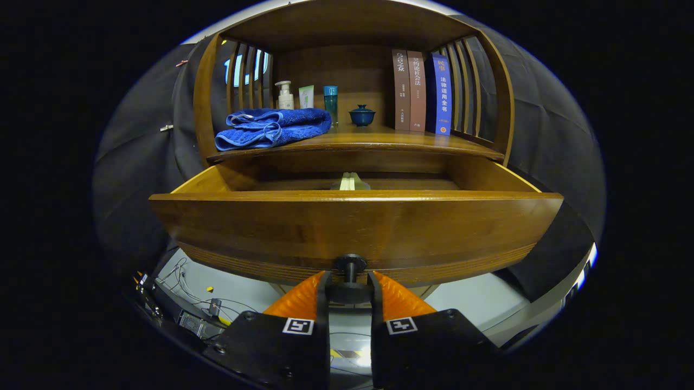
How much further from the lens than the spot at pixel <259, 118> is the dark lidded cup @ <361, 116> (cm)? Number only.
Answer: 14.9
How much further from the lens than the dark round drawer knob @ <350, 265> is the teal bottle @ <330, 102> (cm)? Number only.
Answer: 26.8
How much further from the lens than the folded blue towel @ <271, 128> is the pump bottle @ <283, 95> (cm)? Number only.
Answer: 15.4
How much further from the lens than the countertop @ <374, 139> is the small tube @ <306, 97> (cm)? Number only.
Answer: 14.2
